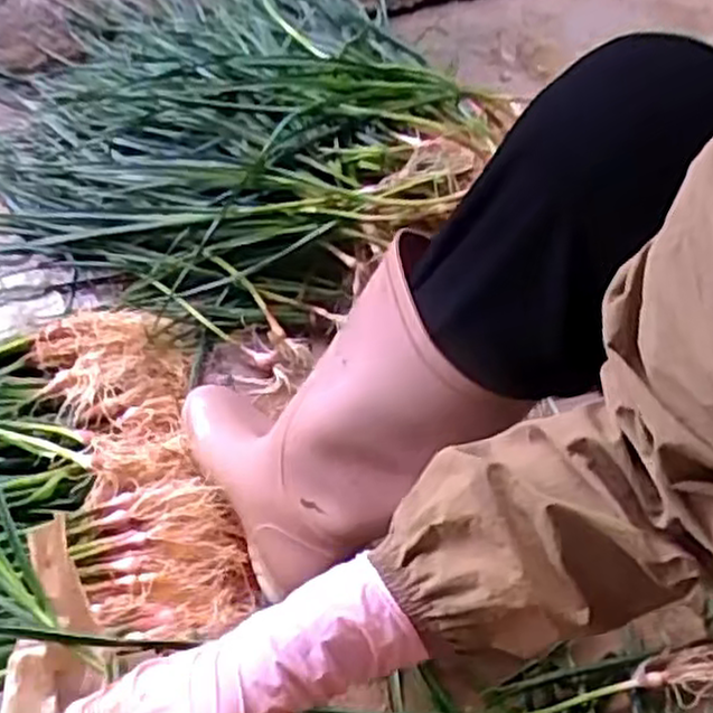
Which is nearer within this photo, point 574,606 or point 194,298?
point 574,606

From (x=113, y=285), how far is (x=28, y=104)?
0.284m

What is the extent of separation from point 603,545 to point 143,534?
1.438 feet

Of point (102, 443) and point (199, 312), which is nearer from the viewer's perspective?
point (102, 443)

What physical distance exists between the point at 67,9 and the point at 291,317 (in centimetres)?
51.4

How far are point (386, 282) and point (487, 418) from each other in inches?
4.14

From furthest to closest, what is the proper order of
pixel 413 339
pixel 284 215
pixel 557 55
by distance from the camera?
pixel 557 55, pixel 284 215, pixel 413 339

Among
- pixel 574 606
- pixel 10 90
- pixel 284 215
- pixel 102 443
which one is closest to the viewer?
pixel 574 606

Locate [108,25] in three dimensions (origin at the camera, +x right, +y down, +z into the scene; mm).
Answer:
(-309, -408, 1076)

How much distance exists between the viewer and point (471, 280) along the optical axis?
0.483m

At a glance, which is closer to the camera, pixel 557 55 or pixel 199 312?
pixel 199 312

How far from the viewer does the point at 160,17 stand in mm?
1071

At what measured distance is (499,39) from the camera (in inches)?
45.10

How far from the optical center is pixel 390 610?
0.395 m

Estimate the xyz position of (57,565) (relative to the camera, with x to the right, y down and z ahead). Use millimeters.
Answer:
(-219, 153, 604)

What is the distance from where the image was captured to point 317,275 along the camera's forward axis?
934 mm

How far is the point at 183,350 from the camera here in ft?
2.850

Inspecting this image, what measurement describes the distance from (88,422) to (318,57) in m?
0.473

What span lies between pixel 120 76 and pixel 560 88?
67.5 cm

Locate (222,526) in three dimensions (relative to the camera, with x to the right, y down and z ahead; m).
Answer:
(-0.120, 0.152, 0.742)

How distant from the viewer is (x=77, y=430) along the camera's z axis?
0.762 meters

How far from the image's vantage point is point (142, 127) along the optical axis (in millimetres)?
956

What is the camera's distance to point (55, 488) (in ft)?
2.427
